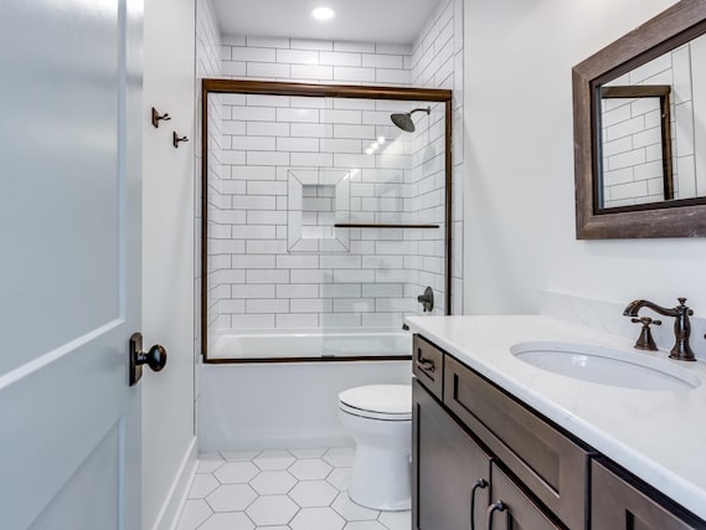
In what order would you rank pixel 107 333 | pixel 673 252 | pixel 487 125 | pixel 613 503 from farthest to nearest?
pixel 487 125 → pixel 673 252 → pixel 107 333 → pixel 613 503

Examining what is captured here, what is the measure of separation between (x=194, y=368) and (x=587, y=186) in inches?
78.1

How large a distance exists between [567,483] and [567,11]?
1.56 metres

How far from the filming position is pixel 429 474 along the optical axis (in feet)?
4.55

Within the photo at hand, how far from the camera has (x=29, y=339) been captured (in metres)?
0.53

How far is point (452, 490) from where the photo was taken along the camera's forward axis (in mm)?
1203

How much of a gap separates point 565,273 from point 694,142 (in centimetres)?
61

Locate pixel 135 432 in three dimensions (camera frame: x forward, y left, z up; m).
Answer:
(0.92, 0.46, -0.35)

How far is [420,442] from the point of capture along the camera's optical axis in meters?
1.50

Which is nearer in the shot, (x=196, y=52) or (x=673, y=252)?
(x=673, y=252)

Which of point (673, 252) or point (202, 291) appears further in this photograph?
point (202, 291)

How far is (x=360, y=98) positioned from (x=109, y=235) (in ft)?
7.26

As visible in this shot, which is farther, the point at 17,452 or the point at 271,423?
the point at 271,423

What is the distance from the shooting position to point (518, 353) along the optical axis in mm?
1229

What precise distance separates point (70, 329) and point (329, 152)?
249 centimetres

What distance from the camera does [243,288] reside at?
3.29 meters

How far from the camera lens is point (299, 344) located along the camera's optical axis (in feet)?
10.4

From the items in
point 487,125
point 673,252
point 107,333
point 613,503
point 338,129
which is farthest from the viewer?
point 338,129

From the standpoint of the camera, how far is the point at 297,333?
3.29m

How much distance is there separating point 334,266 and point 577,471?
2.27 metres

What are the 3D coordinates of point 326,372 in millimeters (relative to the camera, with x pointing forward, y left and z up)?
(2567, 154, -631)

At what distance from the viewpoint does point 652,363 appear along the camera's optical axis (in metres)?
1.09

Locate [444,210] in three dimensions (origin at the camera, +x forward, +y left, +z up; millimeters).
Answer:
(2625, -543, 324)
